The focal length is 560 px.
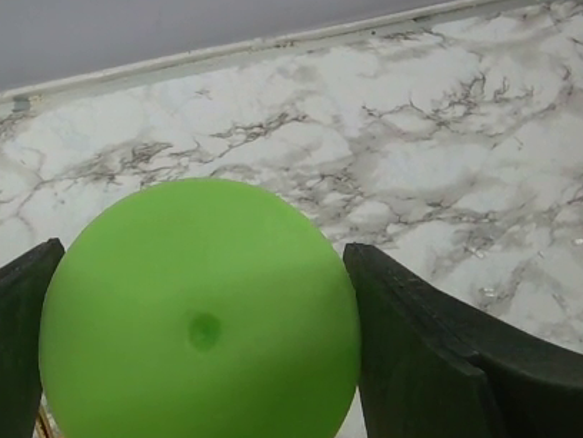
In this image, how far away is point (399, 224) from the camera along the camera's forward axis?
22.24 inches

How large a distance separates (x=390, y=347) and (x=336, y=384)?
0.022 meters

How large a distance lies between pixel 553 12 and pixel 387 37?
21.3 centimetres

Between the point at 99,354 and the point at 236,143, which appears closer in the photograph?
the point at 99,354

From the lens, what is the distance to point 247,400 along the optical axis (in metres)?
0.122

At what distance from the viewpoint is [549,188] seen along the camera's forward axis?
0.607 metres

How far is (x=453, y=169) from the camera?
593 millimetres

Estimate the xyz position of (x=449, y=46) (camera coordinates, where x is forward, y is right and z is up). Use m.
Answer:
(0.638, 0.176, 0.194)

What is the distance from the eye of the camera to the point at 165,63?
0.570 metres

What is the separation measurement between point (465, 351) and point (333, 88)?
21.15 inches

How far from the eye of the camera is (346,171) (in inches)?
22.48

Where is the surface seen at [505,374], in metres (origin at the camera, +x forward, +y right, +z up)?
(0.070, 0.025, -0.018)

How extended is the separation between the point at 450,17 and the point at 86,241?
621 millimetres

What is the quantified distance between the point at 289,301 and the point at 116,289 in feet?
0.125

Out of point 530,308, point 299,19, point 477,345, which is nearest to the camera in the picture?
point 477,345

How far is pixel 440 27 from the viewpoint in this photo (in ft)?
2.112

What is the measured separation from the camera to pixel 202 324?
12.1 cm

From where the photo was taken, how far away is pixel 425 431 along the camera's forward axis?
95 mm

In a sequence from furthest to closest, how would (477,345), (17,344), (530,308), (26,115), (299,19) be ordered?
(299,19), (530,308), (26,115), (17,344), (477,345)

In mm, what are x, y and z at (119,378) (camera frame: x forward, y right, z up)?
(119, -37, -34)

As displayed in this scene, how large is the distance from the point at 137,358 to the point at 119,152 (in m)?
0.446

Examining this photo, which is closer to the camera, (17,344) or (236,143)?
(17,344)

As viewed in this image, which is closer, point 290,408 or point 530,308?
point 290,408
